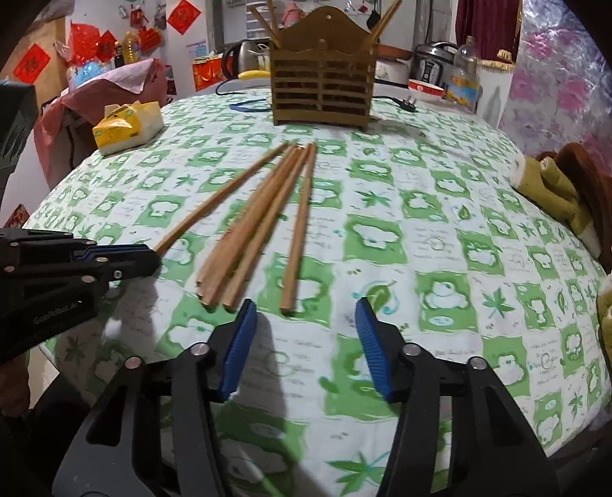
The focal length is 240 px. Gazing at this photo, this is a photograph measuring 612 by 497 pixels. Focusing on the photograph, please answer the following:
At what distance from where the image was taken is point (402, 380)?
2.57 inches

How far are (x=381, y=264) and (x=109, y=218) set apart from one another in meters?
0.26

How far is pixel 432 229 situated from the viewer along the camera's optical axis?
0.17 metres

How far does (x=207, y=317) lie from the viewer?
12.0cm

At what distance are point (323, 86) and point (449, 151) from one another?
20.1 cm

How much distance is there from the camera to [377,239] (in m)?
0.16

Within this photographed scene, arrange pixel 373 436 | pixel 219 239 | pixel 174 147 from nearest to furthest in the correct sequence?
pixel 373 436, pixel 219 239, pixel 174 147

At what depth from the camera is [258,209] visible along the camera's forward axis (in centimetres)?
17.8

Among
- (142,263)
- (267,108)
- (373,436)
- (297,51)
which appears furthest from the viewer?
(267,108)

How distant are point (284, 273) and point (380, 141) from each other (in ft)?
0.76

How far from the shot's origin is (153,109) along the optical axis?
1.009 feet

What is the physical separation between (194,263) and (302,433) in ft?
0.40

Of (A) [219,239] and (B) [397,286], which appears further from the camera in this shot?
(A) [219,239]

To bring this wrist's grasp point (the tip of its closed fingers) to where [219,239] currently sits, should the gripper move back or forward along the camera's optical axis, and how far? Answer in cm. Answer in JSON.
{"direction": "forward", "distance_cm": 3.1}

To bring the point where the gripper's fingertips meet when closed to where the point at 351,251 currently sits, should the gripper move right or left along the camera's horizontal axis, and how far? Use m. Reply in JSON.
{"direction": "right", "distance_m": 0.028}

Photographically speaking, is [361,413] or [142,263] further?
[142,263]

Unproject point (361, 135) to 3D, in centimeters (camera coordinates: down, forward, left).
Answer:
(-14.8, 28.8, -7.4)

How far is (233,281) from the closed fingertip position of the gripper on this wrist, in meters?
0.05

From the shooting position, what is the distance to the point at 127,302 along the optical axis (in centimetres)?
12.0

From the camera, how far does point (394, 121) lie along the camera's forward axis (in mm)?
337

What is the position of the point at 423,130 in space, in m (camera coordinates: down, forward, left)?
(-0.192, 0.325, -0.194)

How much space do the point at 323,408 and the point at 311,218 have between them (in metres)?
0.13

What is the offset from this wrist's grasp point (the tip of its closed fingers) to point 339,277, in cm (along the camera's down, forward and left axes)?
(-1.7, 1.1, -1.9)

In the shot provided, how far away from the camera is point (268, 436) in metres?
0.08

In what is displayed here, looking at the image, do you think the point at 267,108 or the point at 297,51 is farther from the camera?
the point at 267,108

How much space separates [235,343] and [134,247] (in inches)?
4.37

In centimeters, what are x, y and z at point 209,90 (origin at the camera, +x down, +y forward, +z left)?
(-52.5, 62.0, 33.1)
